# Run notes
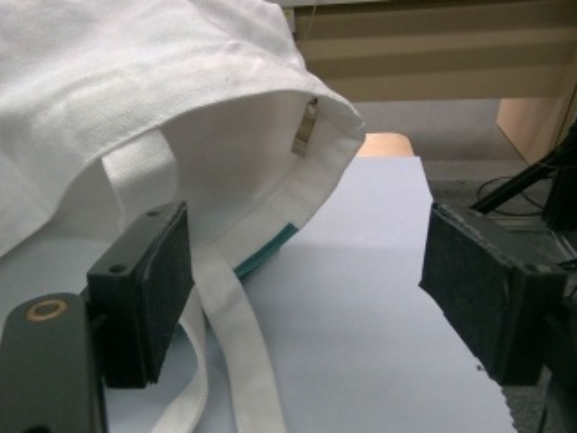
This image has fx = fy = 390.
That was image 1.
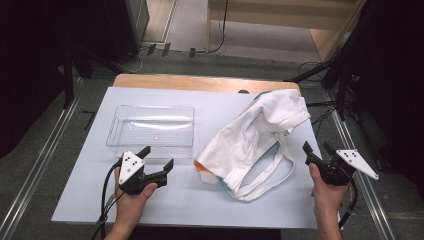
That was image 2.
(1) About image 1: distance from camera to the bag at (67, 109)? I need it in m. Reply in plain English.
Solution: That's 0.143 meters.
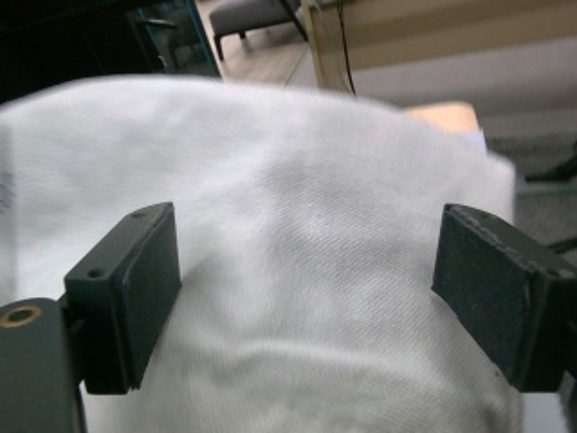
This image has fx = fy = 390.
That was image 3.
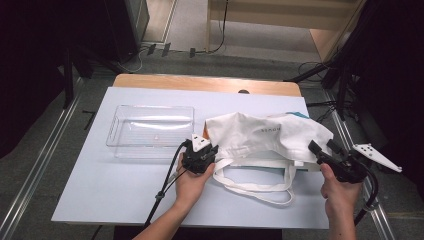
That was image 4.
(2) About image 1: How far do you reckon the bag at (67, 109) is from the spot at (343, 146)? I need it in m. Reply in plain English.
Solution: About 0.126 meters.
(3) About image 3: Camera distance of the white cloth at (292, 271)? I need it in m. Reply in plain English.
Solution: The white cloth at (292, 271) sits about 0.155 meters away.
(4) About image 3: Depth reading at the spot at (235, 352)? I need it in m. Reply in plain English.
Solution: About 0.135 meters.
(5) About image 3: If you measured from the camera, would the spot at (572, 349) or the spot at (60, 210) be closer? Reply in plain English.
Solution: The spot at (572, 349) is the nearer one.
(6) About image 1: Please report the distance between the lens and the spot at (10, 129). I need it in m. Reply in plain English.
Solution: The camera is 0.152 meters from the spot at (10, 129).
